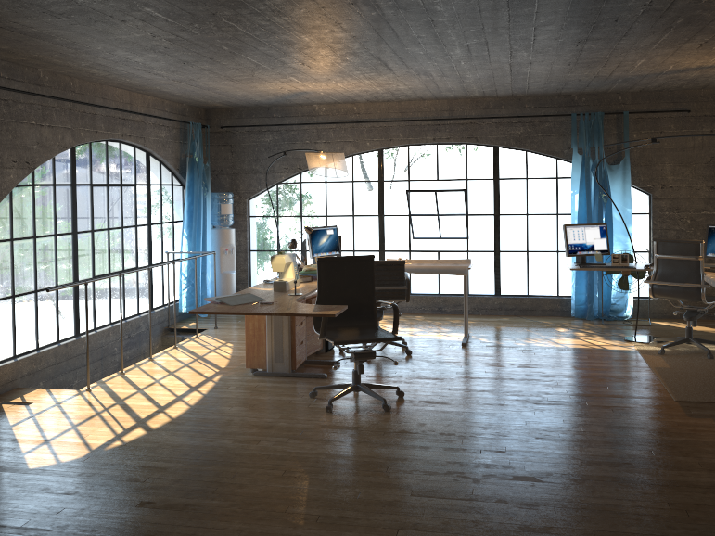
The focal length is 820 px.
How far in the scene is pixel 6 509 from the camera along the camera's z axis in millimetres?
3923

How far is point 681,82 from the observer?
8.28 meters

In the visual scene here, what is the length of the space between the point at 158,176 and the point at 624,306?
23.3 m

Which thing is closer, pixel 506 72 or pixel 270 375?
pixel 270 375

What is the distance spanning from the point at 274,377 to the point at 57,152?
2.63 m

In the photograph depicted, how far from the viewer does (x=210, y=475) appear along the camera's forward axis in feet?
14.4

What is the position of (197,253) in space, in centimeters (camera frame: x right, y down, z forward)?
(-174, -16, 883)

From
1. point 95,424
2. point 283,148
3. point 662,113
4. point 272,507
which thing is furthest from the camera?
point 283,148

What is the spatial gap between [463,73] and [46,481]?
4.89m

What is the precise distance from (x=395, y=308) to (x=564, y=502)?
6.74ft

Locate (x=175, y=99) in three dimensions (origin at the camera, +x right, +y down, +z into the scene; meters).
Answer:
(-2.02, -1.87, 8.90)

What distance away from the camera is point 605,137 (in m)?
9.22

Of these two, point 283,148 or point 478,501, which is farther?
point 283,148

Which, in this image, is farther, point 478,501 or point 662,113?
point 662,113

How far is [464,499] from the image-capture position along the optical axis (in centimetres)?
406

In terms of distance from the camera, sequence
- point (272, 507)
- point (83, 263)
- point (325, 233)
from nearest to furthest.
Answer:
point (272, 507)
point (325, 233)
point (83, 263)

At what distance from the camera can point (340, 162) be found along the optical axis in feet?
25.9

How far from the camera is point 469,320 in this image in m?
9.30

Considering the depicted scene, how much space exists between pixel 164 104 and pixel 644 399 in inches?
227

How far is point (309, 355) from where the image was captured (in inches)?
293

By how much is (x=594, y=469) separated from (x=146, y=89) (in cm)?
559

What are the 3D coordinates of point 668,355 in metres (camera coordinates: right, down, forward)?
(2.69, 0.75, 7.31)

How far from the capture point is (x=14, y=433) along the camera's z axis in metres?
5.13
